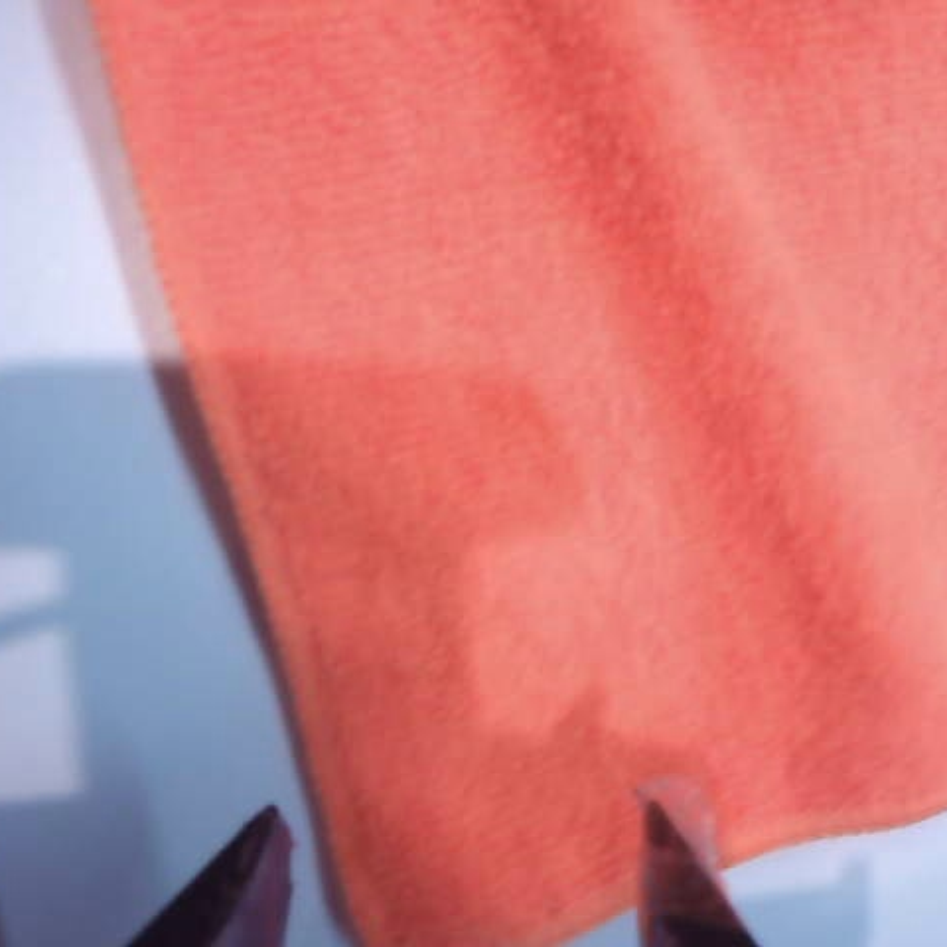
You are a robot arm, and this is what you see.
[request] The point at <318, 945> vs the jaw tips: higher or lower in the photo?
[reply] The point at <318, 945> is lower in the photo.
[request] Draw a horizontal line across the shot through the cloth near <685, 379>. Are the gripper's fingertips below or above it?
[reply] In the shot, the gripper's fingertips are below the cloth near <685, 379>.
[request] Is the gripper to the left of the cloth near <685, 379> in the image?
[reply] yes
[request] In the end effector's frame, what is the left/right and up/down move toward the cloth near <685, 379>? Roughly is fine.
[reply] Go 3 centimetres to the right and 2 centimetres up.
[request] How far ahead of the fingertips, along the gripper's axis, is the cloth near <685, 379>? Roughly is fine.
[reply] 6 centimetres ahead.
